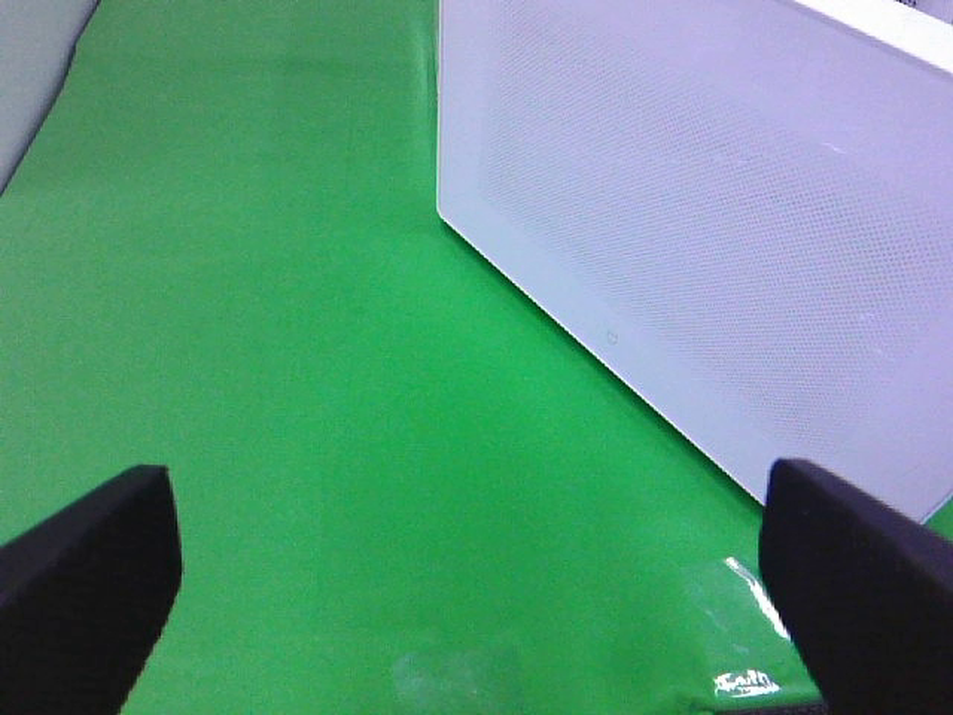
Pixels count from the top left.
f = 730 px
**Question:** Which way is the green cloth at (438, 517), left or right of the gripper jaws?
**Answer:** left

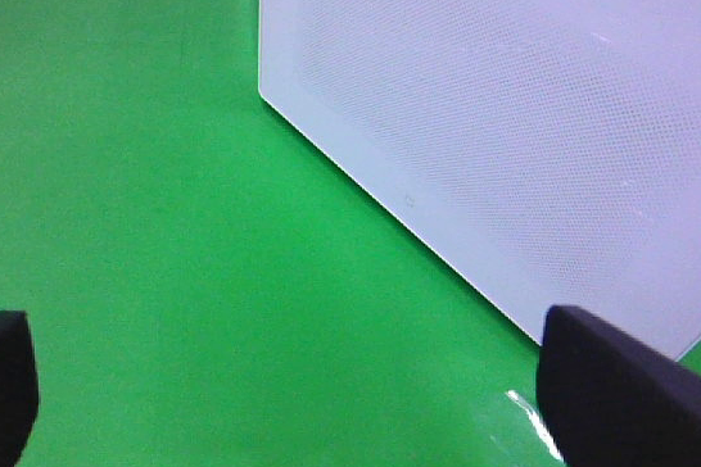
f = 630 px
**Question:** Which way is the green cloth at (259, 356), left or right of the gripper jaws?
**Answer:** left

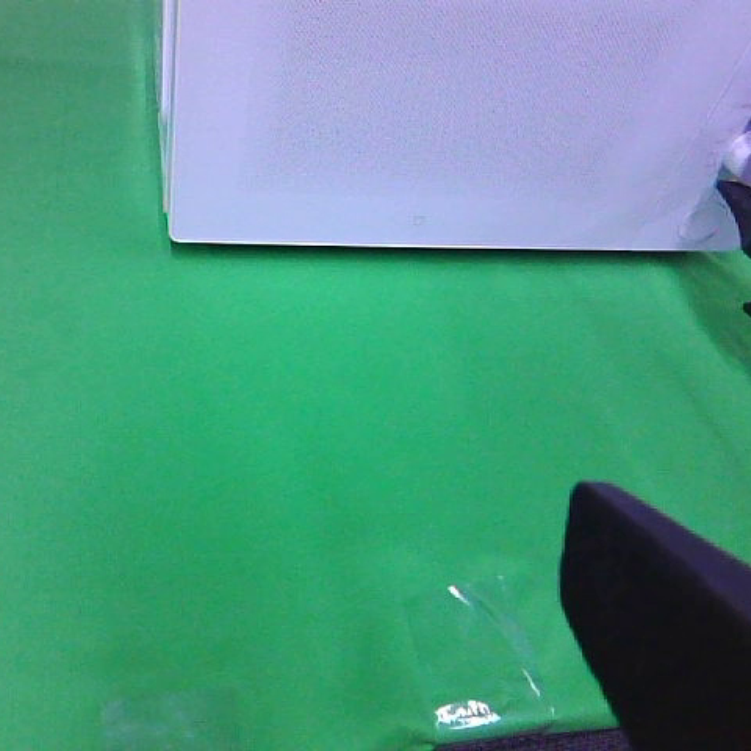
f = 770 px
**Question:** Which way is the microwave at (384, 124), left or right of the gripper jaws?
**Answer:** right

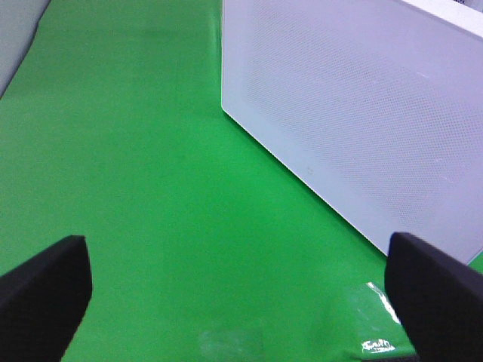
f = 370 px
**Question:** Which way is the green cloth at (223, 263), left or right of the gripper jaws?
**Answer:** left

